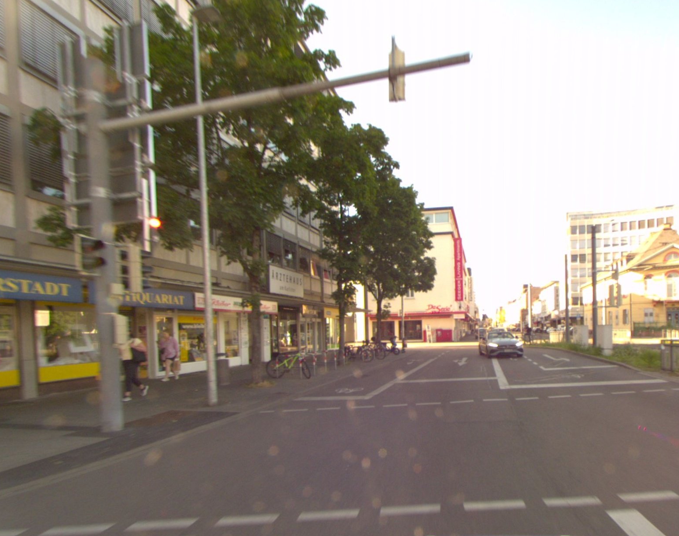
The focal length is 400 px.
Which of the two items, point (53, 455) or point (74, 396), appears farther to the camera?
point (74, 396)

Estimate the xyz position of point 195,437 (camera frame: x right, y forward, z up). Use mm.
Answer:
(-2415, 7269, -2954)

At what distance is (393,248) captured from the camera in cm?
2517

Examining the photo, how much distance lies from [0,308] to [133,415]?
14.1 feet

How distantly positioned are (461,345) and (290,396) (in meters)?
20.1

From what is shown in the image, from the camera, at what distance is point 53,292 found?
34.3ft

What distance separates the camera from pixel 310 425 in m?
7.40

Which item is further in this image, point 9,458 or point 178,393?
point 178,393

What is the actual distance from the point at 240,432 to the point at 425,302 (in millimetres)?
40884

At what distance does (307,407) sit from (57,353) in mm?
7915

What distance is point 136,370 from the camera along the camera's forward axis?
10.5 meters

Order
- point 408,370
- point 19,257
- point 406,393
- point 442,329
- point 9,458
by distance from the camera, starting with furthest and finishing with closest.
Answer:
point 442,329 > point 408,370 > point 19,257 > point 406,393 > point 9,458

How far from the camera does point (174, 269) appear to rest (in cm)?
1618

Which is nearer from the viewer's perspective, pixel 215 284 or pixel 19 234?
pixel 19 234

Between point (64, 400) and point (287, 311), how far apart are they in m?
15.3

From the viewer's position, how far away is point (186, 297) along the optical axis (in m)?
14.1

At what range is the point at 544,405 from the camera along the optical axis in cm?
677

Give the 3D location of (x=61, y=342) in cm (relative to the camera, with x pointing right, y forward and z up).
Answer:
(-740, 1292, -223)

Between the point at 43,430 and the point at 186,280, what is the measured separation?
885cm

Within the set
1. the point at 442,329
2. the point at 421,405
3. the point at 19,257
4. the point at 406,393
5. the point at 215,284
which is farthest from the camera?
the point at 442,329

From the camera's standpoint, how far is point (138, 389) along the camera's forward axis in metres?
10.8

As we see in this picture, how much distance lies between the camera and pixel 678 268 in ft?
138

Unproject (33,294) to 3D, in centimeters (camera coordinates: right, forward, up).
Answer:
(-613, 1004, -70)
